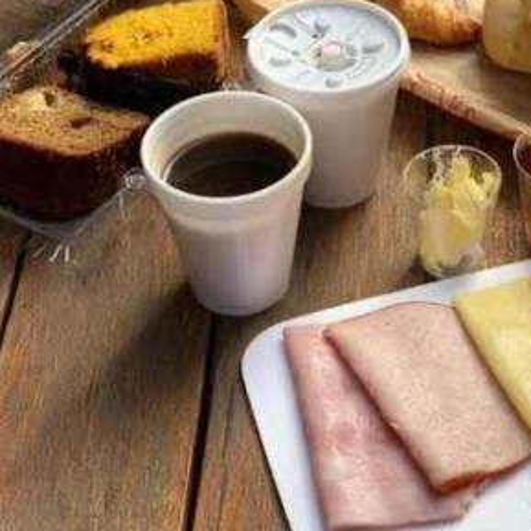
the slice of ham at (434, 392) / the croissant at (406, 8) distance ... 0.237 meters.
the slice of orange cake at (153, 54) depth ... 0.872 meters.
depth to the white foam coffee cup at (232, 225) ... 0.771 meters.
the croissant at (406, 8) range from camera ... 0.942 meters.
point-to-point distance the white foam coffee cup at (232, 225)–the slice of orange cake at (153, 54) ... 0.131 meters.
